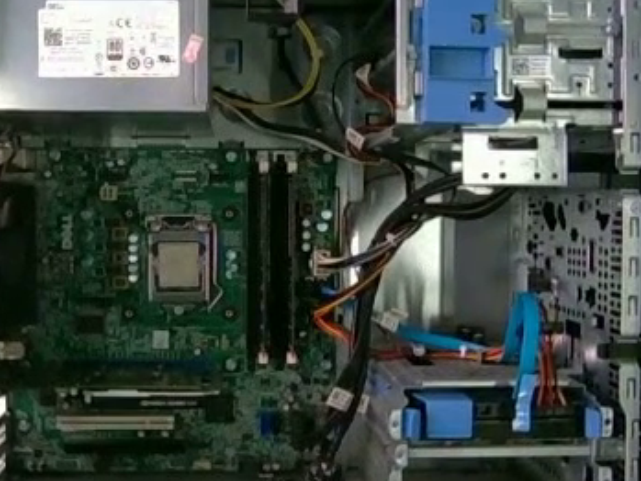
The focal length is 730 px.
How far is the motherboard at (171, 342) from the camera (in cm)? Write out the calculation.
Physical size ≈ 24.2 cm
Edge pixels: (168, 469), (178, 148)
Size in the image = sqrt((178 - 168)^2 + (469 - 148)^2) = 321 px
Distance = focal length * physical size / size in the image = 730 * 24.2 / 321 = 55.0 cm
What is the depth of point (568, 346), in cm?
49.2
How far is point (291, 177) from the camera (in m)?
0.542
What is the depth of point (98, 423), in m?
0.534
